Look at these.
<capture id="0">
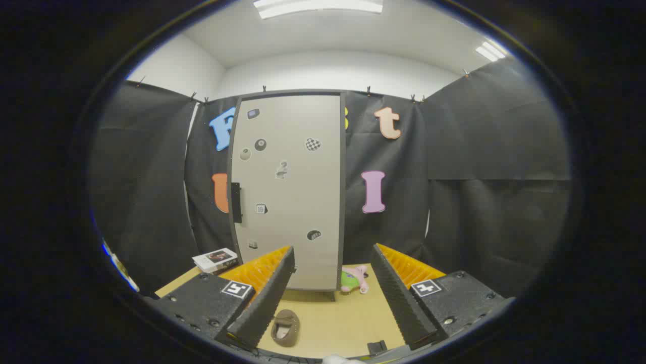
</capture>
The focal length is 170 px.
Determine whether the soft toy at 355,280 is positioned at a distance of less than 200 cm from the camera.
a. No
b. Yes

b.

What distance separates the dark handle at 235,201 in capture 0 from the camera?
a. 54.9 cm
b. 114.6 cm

a.

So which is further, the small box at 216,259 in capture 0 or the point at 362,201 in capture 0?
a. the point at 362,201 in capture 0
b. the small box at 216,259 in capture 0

a.

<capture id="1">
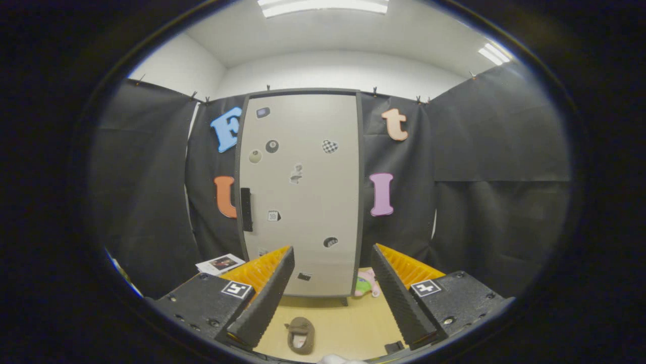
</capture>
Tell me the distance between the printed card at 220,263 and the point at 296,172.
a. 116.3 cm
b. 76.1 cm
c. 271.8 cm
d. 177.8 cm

b.

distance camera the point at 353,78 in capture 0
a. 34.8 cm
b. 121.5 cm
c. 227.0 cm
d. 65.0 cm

b.

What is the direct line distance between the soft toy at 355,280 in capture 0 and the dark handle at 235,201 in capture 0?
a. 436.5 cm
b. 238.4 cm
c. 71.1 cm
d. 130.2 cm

c.

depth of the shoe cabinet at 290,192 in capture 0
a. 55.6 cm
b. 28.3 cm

a.

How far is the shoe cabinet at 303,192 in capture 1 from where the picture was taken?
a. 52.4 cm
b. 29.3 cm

a.

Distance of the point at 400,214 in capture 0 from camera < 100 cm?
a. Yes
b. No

b.

